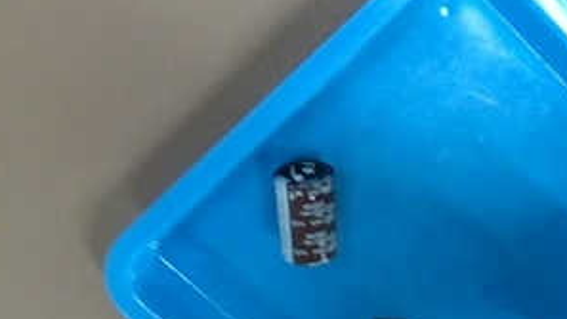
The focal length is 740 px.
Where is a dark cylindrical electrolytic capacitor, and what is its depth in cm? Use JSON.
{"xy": [304, 186], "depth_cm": 35.7}
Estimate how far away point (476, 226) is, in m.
0.39
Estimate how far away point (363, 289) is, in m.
0.41
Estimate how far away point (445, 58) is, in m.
0.36
